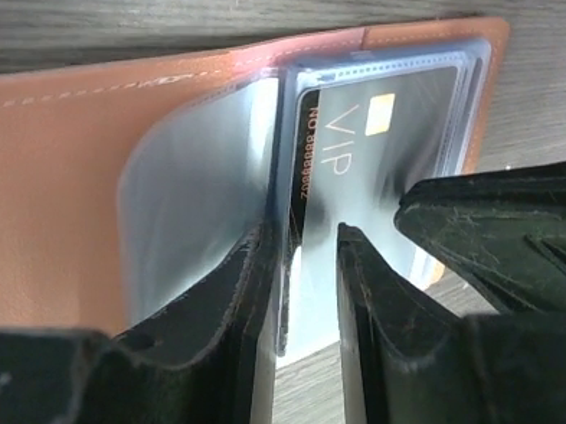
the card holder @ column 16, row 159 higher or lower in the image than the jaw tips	higher
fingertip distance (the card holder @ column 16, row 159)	2.8 inches
